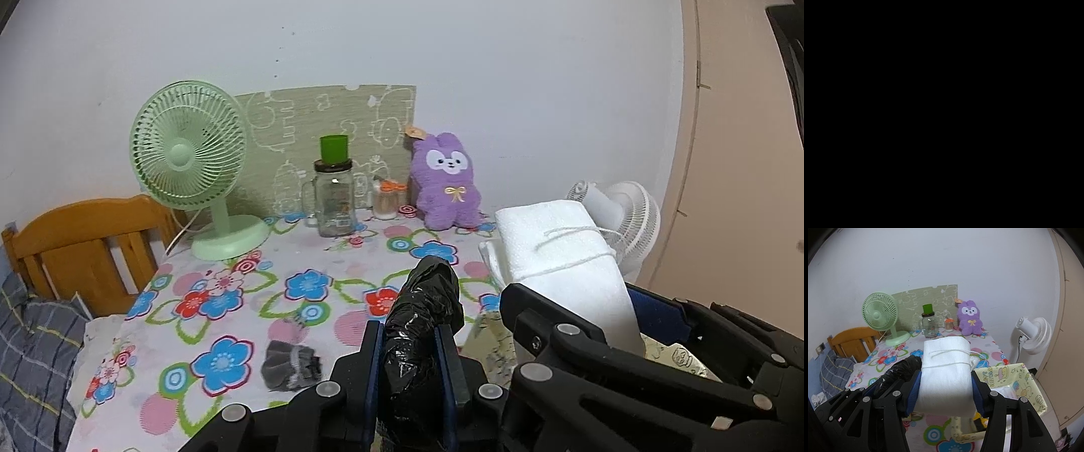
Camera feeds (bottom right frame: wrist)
Along the viewing direction, how far away is point (953, 385)? Use inches.
Approx. 3.8 inches.
Along the viewing direction, how far away is point (1004, 338)? Use inches.
Approx. 30.5 inches.
Along the viewing direction, how far away is point (985, 432)? Use inches.
Approx. 4.6 inches.
